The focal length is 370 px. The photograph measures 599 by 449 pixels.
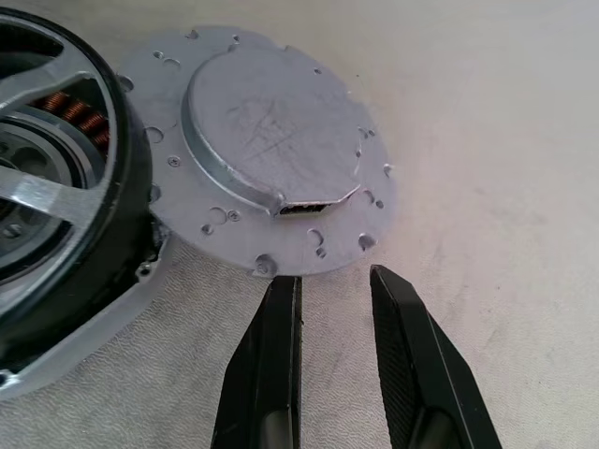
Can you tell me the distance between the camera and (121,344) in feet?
0.354

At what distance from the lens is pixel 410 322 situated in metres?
0.073

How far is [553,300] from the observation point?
0.567ft

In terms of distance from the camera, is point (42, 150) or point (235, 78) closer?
point (42, 150)

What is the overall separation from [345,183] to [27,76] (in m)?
0.086

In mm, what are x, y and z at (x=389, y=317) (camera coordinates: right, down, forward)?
(20, 20, 79)

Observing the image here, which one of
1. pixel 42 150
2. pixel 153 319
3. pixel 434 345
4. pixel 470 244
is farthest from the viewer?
pixel 470 244

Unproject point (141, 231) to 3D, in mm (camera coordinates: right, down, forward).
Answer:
(-38, 2, 92)

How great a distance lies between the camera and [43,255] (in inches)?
2.92

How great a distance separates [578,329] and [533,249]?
0.041 m

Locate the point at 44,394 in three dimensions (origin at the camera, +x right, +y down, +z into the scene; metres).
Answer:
(-0.066, 0.045, 0.097)

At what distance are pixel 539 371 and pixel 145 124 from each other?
0.177 metres

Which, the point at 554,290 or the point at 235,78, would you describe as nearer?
the point at 235,78

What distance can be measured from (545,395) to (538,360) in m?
0.013

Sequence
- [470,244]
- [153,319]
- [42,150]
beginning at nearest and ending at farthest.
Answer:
[42,150]
[153,319]
[470,244]

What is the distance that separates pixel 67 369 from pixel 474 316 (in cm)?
14.7

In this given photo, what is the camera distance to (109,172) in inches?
3.03

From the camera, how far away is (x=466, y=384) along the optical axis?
0.206 feet

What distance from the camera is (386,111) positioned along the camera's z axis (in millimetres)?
186

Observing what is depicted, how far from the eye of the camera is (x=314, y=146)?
115 mm

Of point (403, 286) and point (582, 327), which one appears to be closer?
point (403, 286)

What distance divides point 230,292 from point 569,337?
6.12 inches

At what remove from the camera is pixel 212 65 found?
0.114 meters
